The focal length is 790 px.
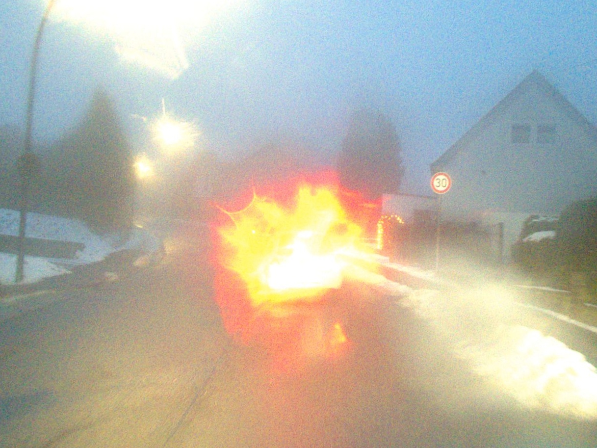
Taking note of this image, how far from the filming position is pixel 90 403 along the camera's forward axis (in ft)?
23.2

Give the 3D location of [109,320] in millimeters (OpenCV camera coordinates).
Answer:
(-3113, 1527, 13381)

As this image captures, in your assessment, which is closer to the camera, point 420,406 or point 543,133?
point 420,406

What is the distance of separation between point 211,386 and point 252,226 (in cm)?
3211

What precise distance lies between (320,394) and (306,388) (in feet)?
1.10

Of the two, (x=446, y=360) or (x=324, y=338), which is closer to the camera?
(x=446, y=360)

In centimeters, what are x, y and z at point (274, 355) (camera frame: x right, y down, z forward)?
(-28, 150, 946)

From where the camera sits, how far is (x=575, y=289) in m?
12.7

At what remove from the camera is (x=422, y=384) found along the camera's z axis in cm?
768

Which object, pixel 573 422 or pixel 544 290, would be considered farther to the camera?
pixel 544 290

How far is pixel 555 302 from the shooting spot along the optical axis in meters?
13.6

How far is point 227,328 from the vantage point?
1217 cm

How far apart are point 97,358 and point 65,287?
30.2ft

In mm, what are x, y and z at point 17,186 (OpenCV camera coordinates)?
(-12562, -1619, 36629)

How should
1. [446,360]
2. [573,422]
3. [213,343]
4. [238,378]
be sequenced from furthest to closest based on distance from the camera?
[213,343] → [446,360] → [238,378] → [573,422]

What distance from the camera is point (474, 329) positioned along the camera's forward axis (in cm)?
1072

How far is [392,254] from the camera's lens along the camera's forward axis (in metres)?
31.3

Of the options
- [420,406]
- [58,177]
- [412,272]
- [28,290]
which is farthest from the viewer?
[58,177]

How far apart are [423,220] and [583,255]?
10.5 metres

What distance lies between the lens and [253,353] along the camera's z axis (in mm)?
9718

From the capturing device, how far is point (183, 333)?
1142 cm

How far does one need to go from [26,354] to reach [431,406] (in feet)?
17.2

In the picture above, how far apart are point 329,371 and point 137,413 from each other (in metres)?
2.46
